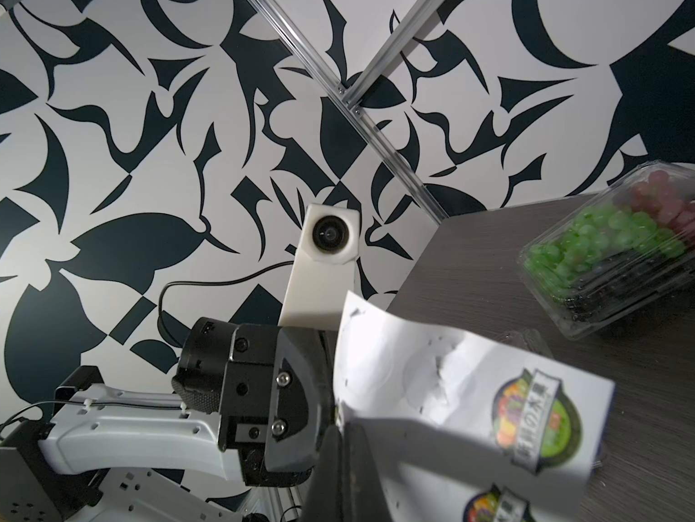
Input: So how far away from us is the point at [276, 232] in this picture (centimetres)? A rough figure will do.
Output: 74
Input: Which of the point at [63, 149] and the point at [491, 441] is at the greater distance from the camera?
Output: point at [63, 149]
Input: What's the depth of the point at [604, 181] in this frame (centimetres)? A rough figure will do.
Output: 53
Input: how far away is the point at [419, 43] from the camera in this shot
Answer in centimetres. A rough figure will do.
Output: 56
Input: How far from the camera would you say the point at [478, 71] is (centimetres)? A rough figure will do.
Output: 53
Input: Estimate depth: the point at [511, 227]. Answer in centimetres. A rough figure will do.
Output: 63
